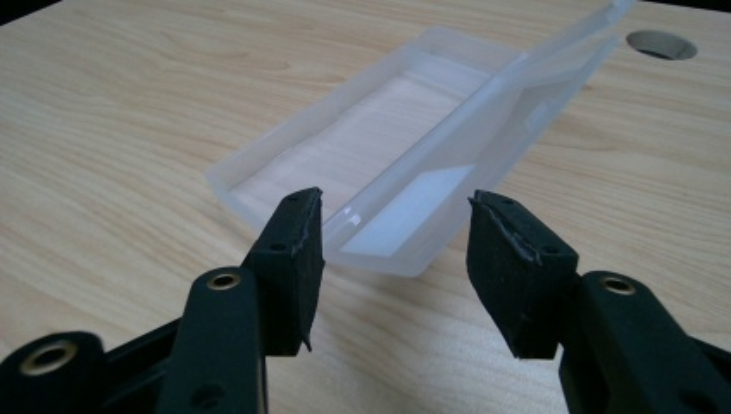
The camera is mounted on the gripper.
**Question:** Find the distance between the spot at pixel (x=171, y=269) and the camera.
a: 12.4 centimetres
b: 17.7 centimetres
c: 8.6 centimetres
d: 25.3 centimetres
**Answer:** b

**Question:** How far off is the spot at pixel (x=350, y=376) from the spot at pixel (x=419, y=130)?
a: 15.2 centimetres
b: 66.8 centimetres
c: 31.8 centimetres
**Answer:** a

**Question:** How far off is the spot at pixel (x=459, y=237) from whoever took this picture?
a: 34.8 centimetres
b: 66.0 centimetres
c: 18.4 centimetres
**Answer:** c

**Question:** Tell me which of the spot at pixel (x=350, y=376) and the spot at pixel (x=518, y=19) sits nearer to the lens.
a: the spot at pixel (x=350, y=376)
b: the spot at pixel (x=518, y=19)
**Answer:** a

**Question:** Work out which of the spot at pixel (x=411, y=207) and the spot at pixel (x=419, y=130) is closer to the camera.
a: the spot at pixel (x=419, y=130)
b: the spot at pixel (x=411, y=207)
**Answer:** b

